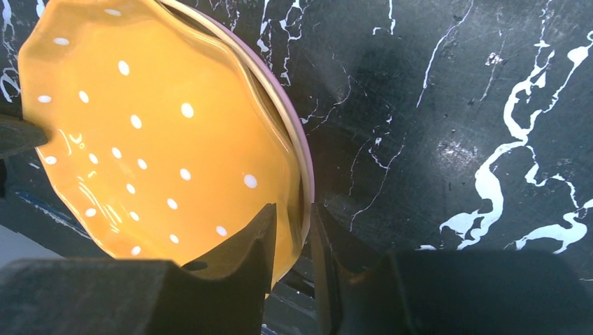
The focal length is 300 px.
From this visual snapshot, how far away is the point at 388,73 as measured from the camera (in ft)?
0.515

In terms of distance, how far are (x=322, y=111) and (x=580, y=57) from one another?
119 mm

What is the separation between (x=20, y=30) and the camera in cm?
21.9

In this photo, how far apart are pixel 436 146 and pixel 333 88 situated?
0.064 meters

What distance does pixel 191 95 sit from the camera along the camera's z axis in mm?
160

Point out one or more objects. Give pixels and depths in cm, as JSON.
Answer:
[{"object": "orange plate", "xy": [154, 132], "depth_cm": 18.0}]

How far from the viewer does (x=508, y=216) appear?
0.167 m

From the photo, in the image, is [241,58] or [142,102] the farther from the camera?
[142,102]

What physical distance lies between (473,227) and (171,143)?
18.4 centimetres

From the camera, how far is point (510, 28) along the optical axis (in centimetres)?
13.4

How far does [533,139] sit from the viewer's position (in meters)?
0.149

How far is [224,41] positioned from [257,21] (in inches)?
1.49

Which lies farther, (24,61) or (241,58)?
(24,61)

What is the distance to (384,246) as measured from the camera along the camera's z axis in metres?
0.198

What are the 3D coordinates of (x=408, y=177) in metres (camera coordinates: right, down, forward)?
(0.065, 0.004, 0.176)

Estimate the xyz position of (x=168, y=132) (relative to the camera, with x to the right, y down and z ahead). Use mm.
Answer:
(-74, -22, 175)

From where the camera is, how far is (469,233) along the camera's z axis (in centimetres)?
17.8

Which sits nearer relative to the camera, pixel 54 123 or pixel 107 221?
pixel 54 123
